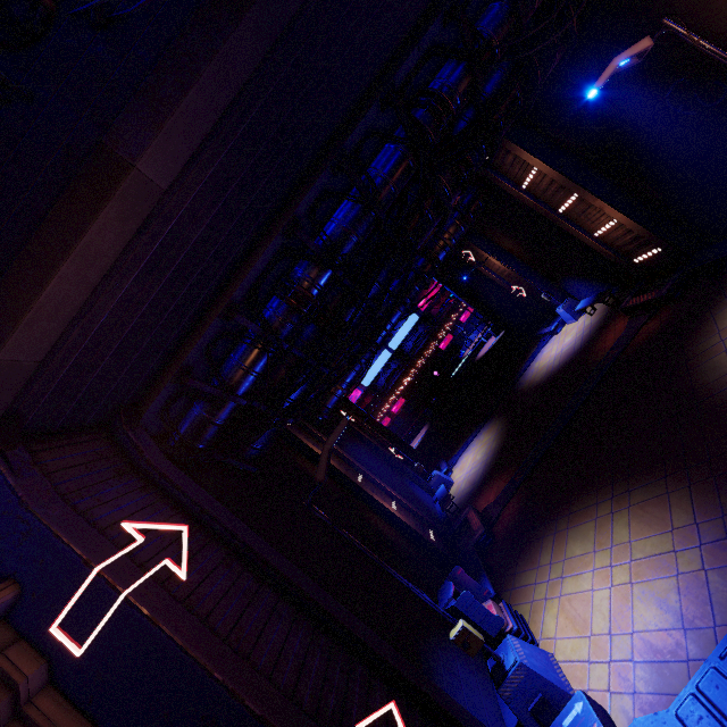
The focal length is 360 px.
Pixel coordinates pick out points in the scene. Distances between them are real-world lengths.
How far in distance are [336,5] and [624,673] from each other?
10.8m

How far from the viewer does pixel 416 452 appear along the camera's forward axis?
3281 cm

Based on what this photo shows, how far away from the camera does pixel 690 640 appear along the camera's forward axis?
5387 mm

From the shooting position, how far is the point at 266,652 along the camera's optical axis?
4762 millimetres

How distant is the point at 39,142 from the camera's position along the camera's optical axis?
406cm

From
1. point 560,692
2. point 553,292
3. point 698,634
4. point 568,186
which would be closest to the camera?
point 698,634

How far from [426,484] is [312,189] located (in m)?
17.8

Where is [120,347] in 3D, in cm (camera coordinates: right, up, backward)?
(-359, 24, -539)

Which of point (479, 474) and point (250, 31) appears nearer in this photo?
point (250, 31)

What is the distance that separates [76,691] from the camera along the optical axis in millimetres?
3980

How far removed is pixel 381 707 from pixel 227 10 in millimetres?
8831

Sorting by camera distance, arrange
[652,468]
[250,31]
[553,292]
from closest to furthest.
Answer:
1. [250,31]
2. [652,468]
3. [553,292]

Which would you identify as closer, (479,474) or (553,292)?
(479,474)

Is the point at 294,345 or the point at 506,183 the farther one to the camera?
the point at 506,183

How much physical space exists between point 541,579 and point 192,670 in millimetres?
8210

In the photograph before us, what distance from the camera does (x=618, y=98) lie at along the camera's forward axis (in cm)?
988

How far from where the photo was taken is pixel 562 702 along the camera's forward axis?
20.5ft

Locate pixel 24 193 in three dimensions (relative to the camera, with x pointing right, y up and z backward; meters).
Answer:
(-3.76, 1.88, -4.03)

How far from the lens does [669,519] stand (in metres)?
6.96

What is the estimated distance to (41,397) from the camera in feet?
15.5

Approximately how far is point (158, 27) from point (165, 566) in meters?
6.49

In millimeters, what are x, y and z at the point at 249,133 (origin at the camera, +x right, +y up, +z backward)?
(-1527, 3078, -4863)

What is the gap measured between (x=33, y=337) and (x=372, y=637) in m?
6.45
